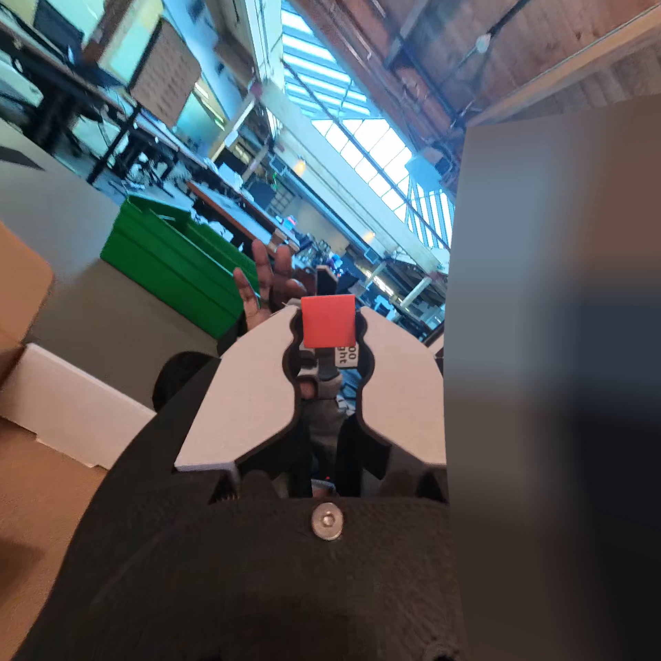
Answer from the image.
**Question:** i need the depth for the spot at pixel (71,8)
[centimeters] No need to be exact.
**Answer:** ~368 cm

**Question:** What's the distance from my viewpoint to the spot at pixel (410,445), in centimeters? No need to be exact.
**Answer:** ~7 cm

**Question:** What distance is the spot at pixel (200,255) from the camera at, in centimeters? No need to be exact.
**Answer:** ~38 cm

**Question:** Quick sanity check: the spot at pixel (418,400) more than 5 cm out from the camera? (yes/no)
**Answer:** Yes

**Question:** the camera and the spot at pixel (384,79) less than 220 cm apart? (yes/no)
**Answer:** No

